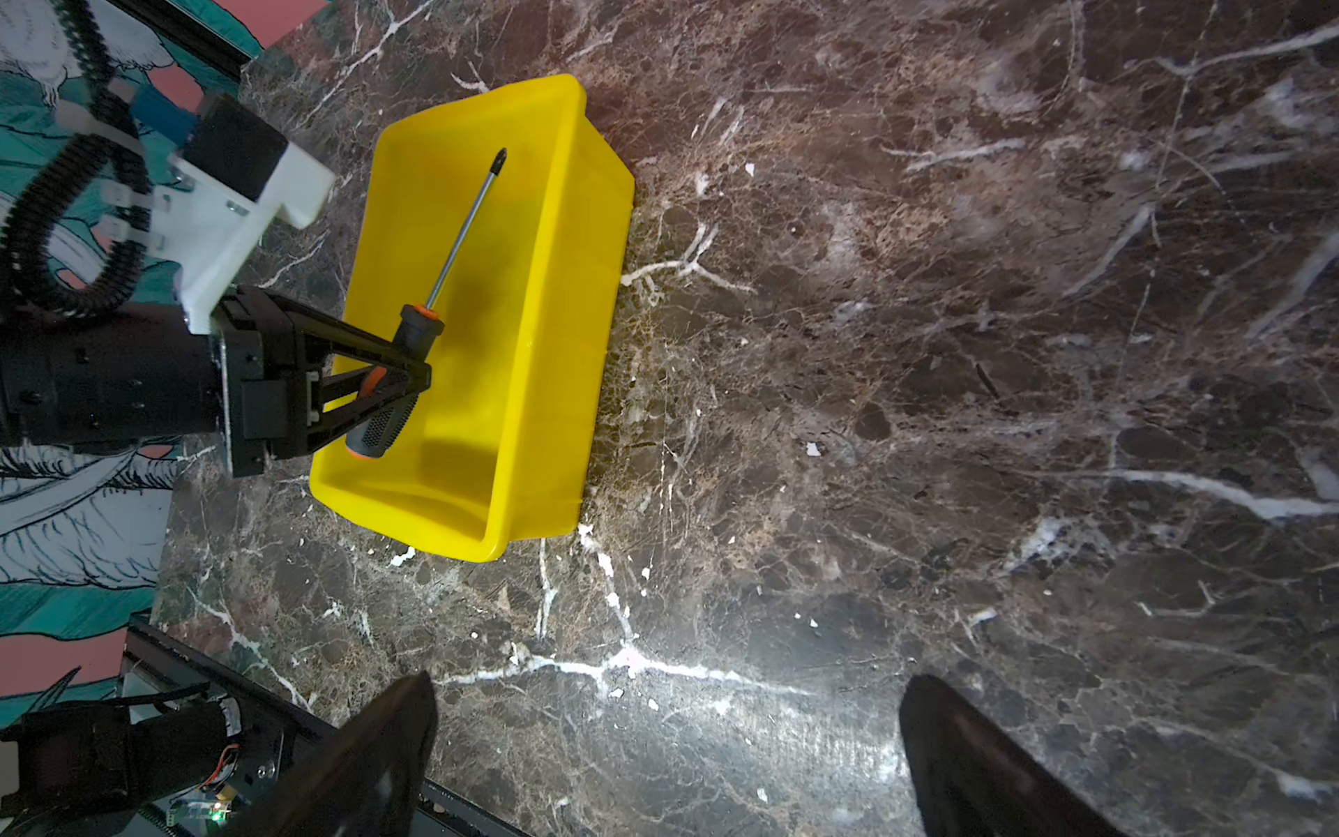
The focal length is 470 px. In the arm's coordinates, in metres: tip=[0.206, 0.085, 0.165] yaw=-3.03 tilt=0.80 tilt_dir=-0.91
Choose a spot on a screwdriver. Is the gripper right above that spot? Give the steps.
Screwdriver: pixel (369, 440)
Spot straight below the gripper: (810, 596)
Offset right in the picture ~ -0.251 m
Offset up in the picture ~ 0.084 m
Picture right, in the arm's axes = (cos(yaw), sin(yaw)) = (cos(-3.03), sin(-3.03)) = (-0.994, -0.111)
Picture up, in the arm's axes = (-sin(yaw), cos(yaw)) = (0.111, -0.994)
Move = offset right * picture right + offset up * picture up = -0.251 * (-0.994, -0.111) + 0.084 * (0.111, -0.994) = (0.259, -0.056) m
Goal = tip + move = (0.206, 0.085) + (0.259, -0.056) = (0.465, 0.029) m
Distance to move = sqrt(0.259**2 + (-0.056)**2) = 0.265 m
Lined up (within 0.02 m)? 0.265 >= 0.02, so no
